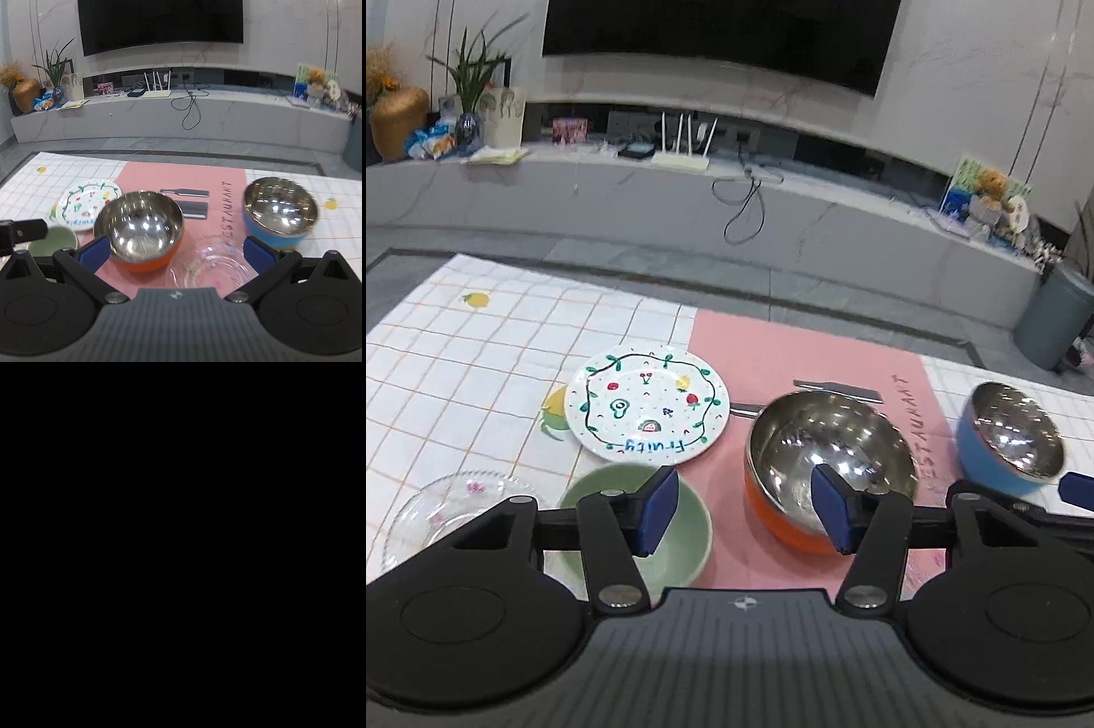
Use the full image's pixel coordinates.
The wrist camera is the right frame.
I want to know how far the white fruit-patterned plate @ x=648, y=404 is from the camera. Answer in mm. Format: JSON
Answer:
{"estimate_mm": 364}
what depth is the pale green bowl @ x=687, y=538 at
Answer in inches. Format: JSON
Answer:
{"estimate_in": 9.9}
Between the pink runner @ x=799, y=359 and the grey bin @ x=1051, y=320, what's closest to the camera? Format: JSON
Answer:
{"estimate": "pink runner"}
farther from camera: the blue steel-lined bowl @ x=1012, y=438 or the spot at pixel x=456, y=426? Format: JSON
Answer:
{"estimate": "blue steel-lined bowl @ x=1012, y=438"}
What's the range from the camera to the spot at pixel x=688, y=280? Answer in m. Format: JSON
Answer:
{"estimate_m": 1.311}
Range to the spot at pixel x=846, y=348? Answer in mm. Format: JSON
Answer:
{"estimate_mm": 489}
